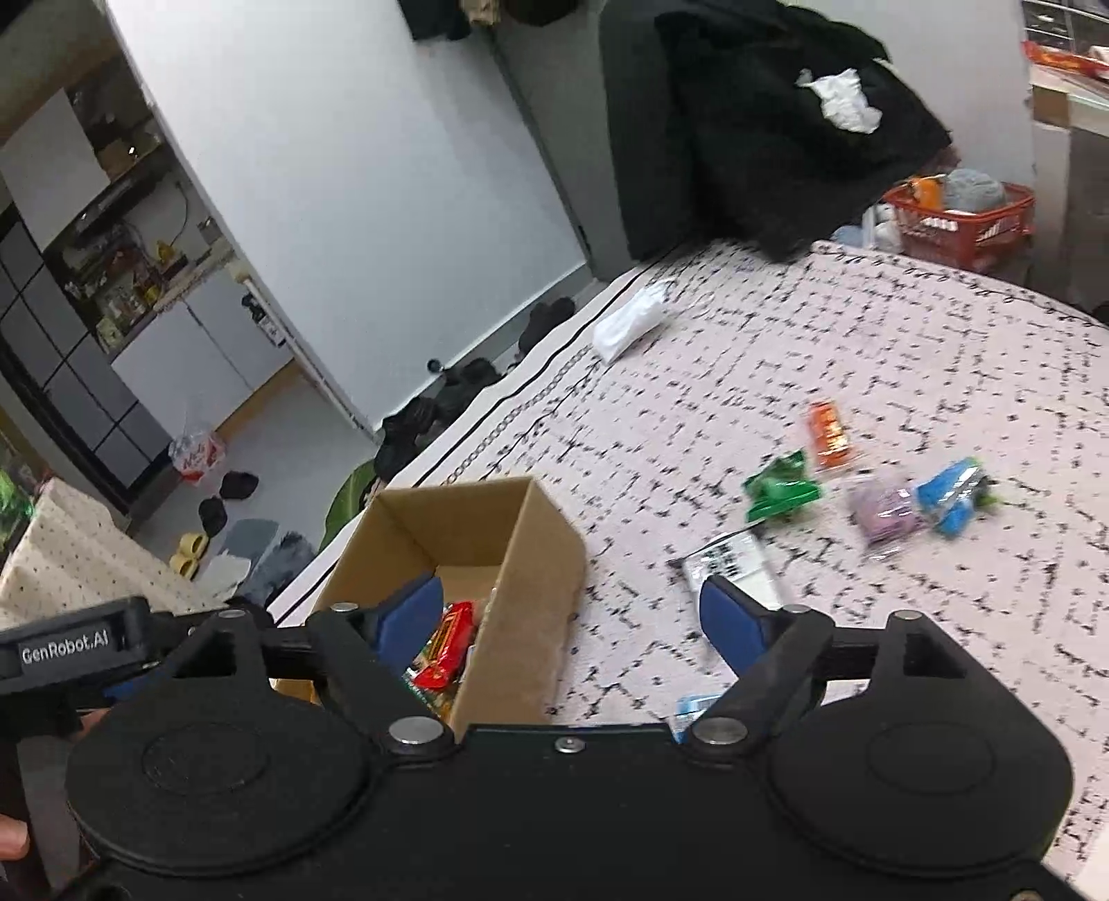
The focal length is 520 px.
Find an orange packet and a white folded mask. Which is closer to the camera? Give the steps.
Orange packet: at (829, 434), depth ≈ 34.2 cm
White folded mask: at (628, 323), depth ≈ 51.8 cm
Comparison: 34.2 < 51.8
Answer: orange packet
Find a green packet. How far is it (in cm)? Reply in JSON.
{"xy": [780, 489], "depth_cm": 31.6}
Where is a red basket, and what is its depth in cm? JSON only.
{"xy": [964, 222], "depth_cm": 36.9}
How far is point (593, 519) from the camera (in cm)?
41.1
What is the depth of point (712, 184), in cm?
51.6
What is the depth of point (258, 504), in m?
1.626
